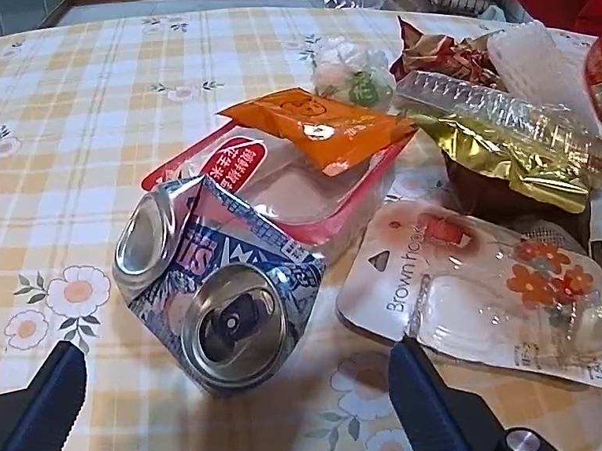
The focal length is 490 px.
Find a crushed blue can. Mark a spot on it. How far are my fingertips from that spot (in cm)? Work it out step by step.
Where the fingertips would meet: pixel (232, 341), depth ≈ 13.1 cm
Crushed blue can: pixel (226, 291), depth ≈ 20.5 cm
Forward = object depth - fingertip depth = 20.5 - 13.1 = 7.4 cm
Right of the fingertips ≈ -0.3 cm
Down from the fingertips ≈ -0.3 cm
Straight-line distance = √(forward² + right² + down²) = √(7.4² + (-0.3)² + (-0.3)²) = 7.4 cm
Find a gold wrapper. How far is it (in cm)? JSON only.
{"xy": [562, 170], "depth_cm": 20.8}
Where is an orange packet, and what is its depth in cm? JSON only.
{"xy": [339, 134], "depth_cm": 27.8}
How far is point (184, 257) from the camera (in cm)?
23.0
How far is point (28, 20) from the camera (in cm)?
153.7
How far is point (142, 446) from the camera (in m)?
0.207
